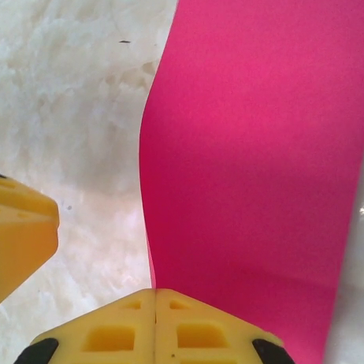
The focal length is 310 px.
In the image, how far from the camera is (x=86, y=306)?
210 mm

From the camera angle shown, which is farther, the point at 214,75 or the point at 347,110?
the point at 214,75

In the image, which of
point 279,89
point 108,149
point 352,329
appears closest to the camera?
point 352,329

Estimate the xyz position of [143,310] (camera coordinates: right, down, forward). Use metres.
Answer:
(-0.010, 0.032, 0.075)

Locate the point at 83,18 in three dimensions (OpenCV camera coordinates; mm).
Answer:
(-80, -132, 245)

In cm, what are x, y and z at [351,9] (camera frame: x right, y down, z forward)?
(6.8, -7.0, 13.2)

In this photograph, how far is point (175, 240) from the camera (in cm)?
17.2

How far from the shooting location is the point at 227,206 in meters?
0.156

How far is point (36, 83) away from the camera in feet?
0.921

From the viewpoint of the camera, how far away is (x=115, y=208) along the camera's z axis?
0.664 ft

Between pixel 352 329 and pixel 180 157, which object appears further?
pixel 180 157

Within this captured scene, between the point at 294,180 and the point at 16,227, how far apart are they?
0.114 meters

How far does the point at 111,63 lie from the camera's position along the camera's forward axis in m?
0.219

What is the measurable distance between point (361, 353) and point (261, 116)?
0.340ft

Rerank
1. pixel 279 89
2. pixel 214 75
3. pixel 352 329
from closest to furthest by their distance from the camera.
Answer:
1. pixel 352 329
2. pixel 279 89
3. pixel 214 75

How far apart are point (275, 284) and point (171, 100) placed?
0.369 feet

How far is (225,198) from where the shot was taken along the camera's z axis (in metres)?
0.156

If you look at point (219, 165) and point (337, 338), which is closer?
point (337, 338)

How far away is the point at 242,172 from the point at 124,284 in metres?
0.103

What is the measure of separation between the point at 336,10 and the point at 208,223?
10.9cm

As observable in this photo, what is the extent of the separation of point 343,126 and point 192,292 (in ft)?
0.345

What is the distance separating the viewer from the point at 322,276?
0.425 ft

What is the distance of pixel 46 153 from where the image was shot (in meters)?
0.259
